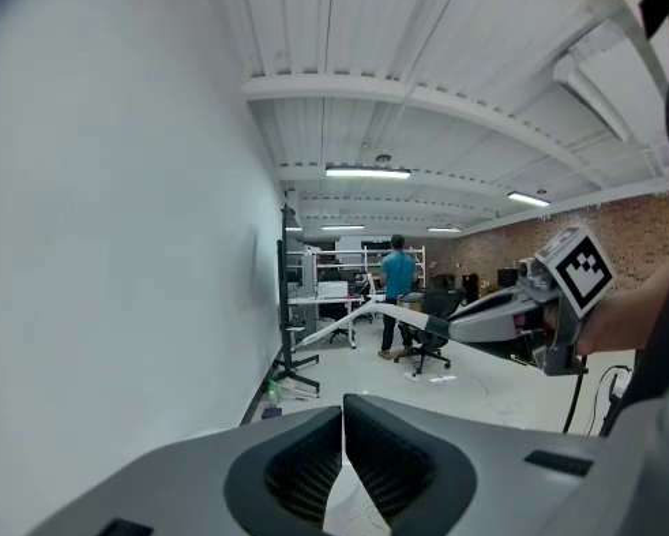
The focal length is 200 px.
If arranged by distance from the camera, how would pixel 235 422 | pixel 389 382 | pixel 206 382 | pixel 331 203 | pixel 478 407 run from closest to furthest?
pixel 206 382 → pixel 235 422 → pixel 478 407 → pixel 389 382 → pixel 331 203

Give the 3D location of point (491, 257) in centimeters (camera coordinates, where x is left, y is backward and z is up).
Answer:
(-373.5, -424.3, 37.2)

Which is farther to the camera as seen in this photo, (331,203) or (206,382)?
(331,203)

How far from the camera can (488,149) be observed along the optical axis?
231.9cm

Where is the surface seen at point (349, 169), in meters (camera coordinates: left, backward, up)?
(-0.175, -2.448, 1.204)

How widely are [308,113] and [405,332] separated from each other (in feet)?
8.37

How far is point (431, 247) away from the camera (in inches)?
195.51

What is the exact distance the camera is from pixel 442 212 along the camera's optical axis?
4179 millimetres

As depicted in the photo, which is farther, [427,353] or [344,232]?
[344,232]

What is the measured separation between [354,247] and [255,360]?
346.6cm

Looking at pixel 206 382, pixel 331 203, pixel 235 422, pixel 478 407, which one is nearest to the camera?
pixel 206 382

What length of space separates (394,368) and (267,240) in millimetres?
2038

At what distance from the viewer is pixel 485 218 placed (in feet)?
14.04

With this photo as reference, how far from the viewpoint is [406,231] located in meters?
4.51

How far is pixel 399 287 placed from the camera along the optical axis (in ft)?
8.10

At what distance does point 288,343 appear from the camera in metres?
1.91

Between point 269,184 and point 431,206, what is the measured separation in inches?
132.84

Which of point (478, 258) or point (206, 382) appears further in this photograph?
point (478, 258)

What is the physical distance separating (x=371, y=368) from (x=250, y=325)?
1.36m

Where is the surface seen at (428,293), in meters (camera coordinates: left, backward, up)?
(-0.884, -1.815, -0.228)

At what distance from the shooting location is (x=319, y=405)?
1432 mm

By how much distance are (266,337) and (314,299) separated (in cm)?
89.4

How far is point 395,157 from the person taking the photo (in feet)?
9.32
